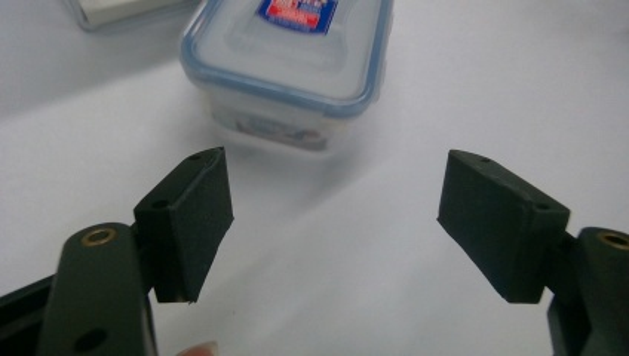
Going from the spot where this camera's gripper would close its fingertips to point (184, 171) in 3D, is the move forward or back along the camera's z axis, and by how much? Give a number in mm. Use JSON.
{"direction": "back", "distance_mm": 19}

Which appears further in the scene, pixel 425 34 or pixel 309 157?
pixel 425 34

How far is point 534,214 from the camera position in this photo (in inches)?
2.84

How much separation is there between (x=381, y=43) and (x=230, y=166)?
101mm

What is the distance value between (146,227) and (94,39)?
7.25 inches

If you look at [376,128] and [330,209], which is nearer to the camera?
[330,209]

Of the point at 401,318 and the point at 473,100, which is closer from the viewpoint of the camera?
the point at 401,318

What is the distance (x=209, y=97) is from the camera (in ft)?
0.512

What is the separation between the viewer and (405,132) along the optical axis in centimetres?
20.2

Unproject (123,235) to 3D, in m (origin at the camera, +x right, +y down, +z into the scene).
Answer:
(-0.042, 0.013, 0.071)

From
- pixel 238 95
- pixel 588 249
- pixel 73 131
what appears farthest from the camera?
pixel 73 131

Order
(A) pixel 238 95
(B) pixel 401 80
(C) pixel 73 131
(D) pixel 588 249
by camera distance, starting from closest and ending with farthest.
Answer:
1. (D) pixel 588 249
2. (A) pixel 238 95
3. (C) pixel 73 131
4. (B) pixel 401 80

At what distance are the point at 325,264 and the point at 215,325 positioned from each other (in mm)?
55

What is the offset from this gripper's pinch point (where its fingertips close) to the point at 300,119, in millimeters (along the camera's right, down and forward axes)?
(-11, -22, 39)

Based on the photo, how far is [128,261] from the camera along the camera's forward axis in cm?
6.3

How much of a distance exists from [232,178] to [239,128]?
0.096 ft

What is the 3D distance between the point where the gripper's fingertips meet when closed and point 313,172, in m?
0.070

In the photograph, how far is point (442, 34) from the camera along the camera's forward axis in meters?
0.256

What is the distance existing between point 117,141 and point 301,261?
113mm

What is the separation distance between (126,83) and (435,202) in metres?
0.189

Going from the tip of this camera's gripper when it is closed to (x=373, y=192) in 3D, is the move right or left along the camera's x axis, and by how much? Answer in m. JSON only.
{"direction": "right", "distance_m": 0.027}

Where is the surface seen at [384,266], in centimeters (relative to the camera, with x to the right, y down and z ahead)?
(3.5, 4.3, 15.9)

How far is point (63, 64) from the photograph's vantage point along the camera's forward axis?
183 mm

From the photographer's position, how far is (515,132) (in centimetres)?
21.8

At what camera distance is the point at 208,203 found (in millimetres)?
89

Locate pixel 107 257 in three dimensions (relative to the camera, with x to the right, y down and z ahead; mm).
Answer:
(-42, 16, 64)

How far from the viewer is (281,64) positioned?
0.476 feet
